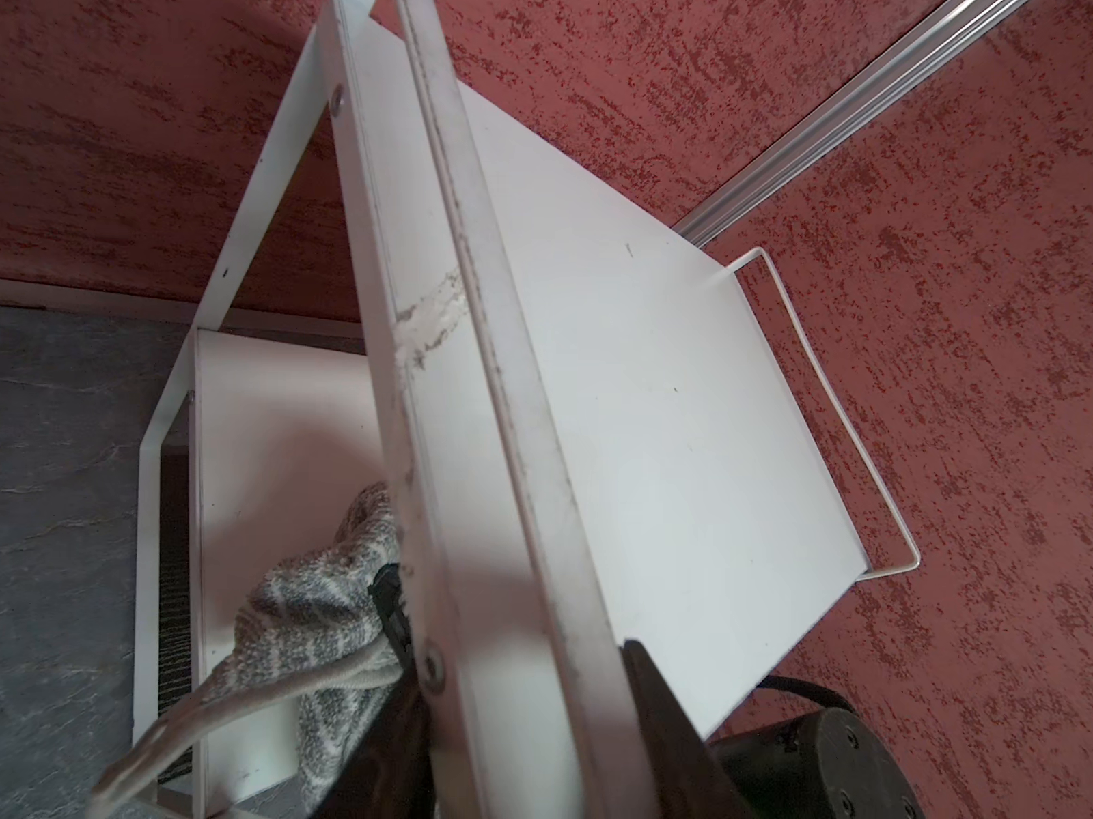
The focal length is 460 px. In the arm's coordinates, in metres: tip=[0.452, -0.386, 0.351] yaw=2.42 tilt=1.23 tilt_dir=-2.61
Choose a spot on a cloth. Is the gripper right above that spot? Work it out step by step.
Cloth: at (303, 592)
Where the gripper would land: (529, 666)
Gap right in the picture ~ -0.009 m
Gap up in the picture ~ 0.042 m
Picture right, in the arm's axes = (cos(yaw), sin(yaw)) = (cos(2.42), sin(2.42)) = (-0.751, 0.661)
Picture up, in the arm's axes = (-sin(yaw), cos(yaw)) = (-0.661, -0.751)
Move = gap right * picture right + gap up * picture up = -0.009 * (-0.751, 0.661) + 0.042 * (-0.661, -0.751) = (-0.021, -0.037) m
Goal = tip + move = (0.452, -0.386) + (-0.021, -0.037) = (0.431, -0.423) m
Distance to move = sqrt((-0.021)**2 + (-0.037)**2) = 0.043 m
Lined up (within 0.02 m)? 0.043 >= 0.02, so no
